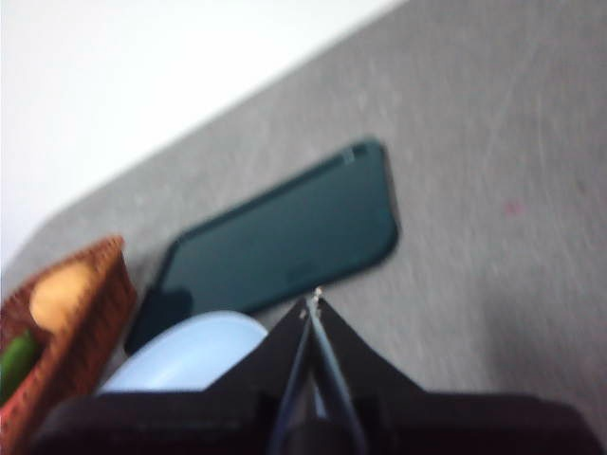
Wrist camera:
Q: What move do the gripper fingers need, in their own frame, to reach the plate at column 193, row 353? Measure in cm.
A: 9.0 left / 13.5 down / 16.4 forward
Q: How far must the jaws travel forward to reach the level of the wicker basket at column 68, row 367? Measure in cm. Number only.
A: 18.0
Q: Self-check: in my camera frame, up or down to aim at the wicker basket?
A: down
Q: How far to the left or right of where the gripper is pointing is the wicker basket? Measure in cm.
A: 19.8 left
